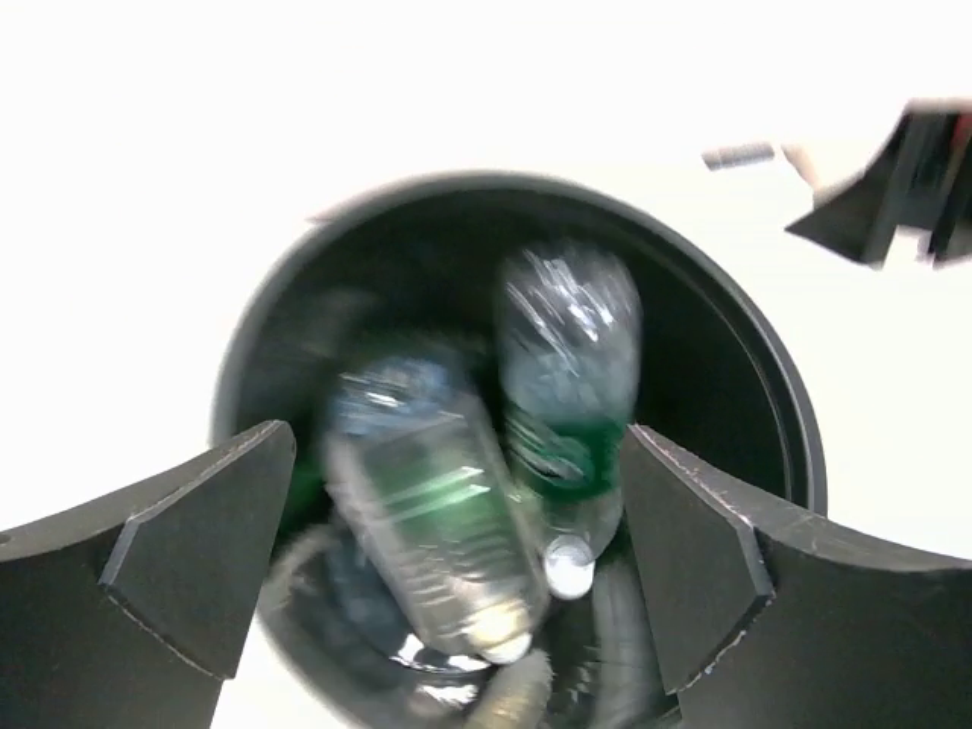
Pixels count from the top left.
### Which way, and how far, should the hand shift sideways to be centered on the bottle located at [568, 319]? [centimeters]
right by 5.7

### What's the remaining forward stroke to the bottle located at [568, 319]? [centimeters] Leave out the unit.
15.1

